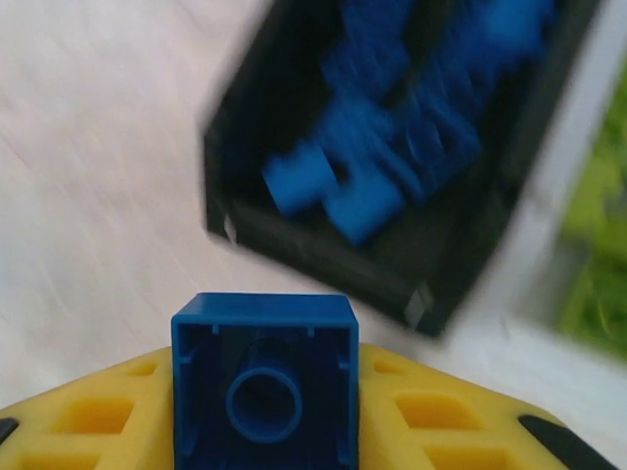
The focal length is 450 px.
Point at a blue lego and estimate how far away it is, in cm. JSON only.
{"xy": [266, 364], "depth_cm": 7.5}
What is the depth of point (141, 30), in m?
0.31
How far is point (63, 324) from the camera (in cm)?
27.1
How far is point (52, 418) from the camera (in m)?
0.06
